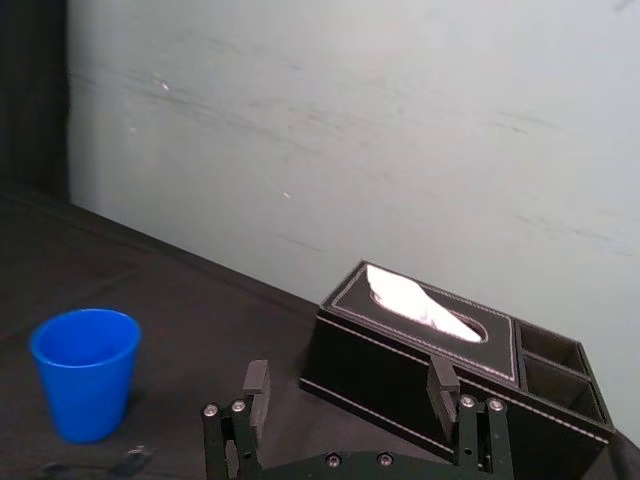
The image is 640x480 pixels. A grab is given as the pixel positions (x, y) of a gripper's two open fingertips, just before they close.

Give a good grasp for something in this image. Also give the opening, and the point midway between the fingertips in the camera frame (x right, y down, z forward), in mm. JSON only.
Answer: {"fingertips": [[15, 378], [153, 356]], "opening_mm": 85, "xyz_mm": [-168, 87, 281]}

